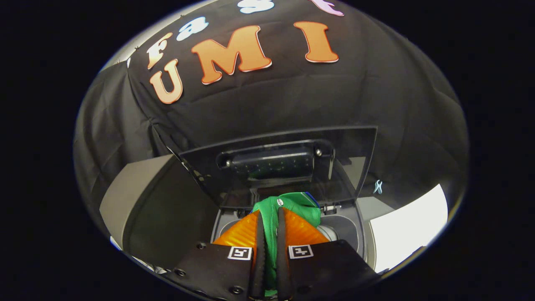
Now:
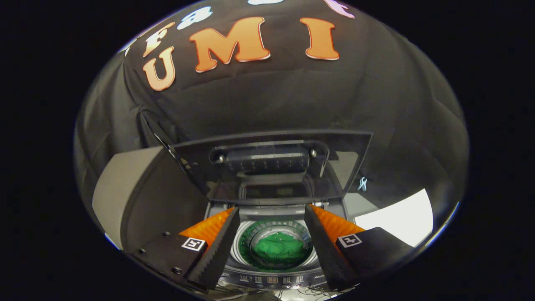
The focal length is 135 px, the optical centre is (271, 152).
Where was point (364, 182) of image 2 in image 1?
[379, 185]
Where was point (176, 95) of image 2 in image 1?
[185, 107]
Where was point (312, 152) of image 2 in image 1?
[317, 151]
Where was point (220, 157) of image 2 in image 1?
[227, 162]
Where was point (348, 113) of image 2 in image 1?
[355, 115]
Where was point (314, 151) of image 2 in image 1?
[319, 150]
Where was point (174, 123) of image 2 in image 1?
[185, 135]
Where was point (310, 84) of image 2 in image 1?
[314, 89]
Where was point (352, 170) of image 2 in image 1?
[363, 169]
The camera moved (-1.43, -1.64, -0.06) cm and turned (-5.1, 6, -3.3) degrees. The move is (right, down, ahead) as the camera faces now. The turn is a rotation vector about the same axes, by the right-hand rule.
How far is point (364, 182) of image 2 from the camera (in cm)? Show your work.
In image 1: (379, 185)
Lens distortion: too large to triangulate
Depth by eye ≈ 98.9 cm
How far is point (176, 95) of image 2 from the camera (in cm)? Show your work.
In image 1: (185, 107)
Lens distortion: too large to triangulate
Depth by eye ≈ 59.9 cm
